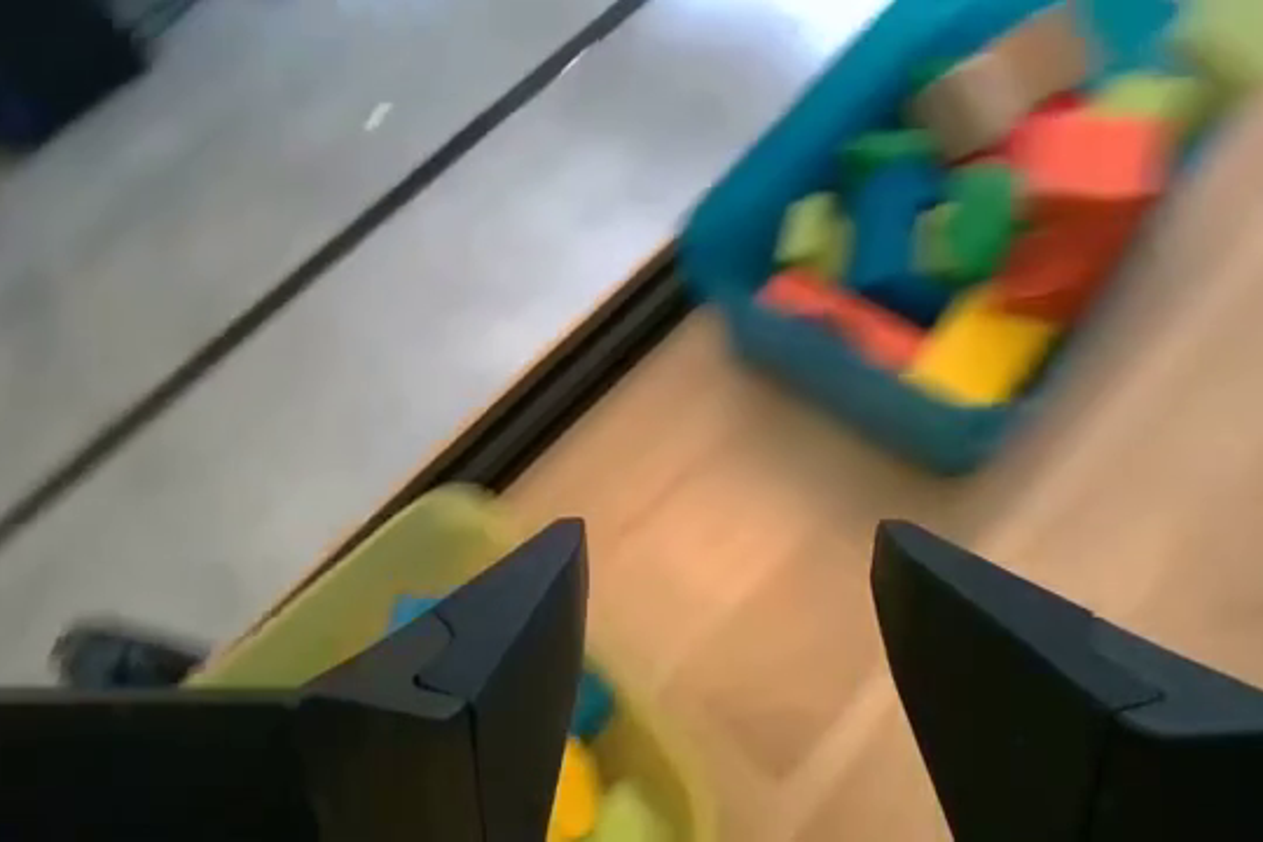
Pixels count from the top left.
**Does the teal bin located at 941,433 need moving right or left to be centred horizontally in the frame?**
left

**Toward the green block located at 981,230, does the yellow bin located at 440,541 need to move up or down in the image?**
up

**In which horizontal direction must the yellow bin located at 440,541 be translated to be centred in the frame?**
right

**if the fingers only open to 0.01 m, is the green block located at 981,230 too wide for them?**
yes

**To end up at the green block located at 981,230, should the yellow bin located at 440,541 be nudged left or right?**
right

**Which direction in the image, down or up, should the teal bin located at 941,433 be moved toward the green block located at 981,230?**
up

